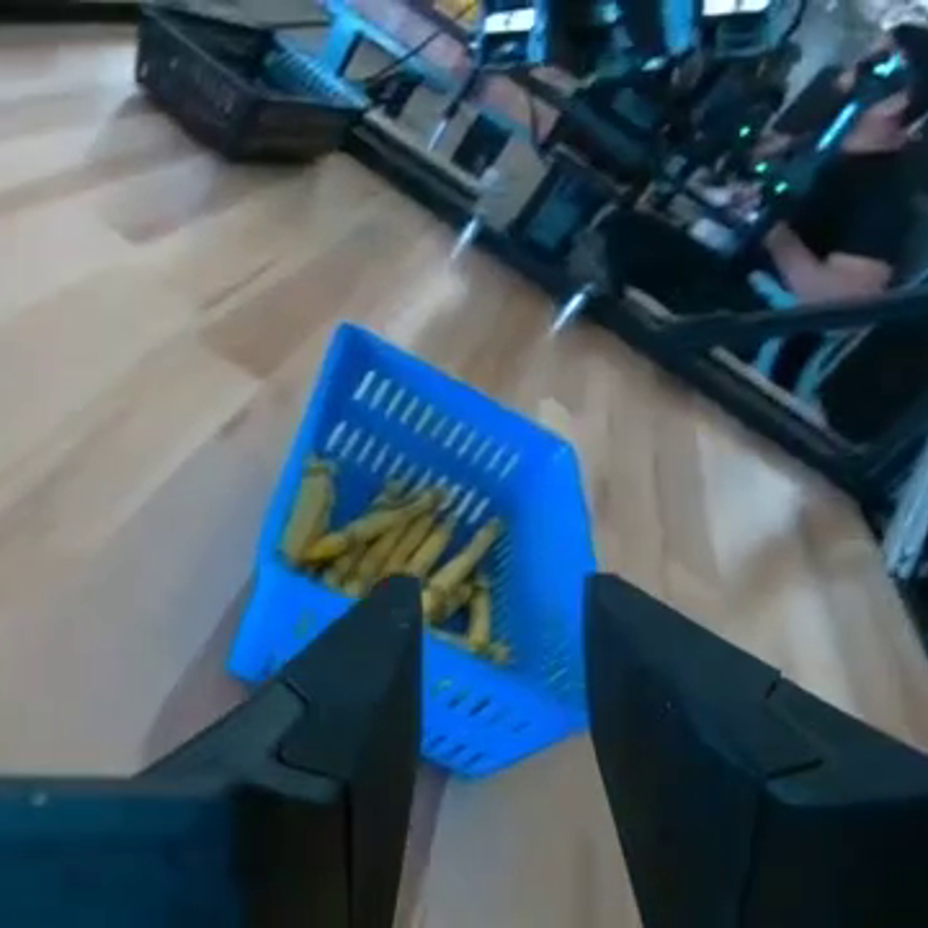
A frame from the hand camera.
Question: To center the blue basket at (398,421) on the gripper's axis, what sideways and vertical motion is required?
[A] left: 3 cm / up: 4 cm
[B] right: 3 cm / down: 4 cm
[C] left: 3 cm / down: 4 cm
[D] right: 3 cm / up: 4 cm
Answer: [C]

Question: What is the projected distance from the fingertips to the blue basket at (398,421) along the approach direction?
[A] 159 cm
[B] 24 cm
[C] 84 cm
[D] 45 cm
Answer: [B]

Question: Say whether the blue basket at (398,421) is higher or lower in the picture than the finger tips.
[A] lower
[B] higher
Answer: [B]

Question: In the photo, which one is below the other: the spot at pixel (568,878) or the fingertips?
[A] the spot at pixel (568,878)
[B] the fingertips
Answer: [A]

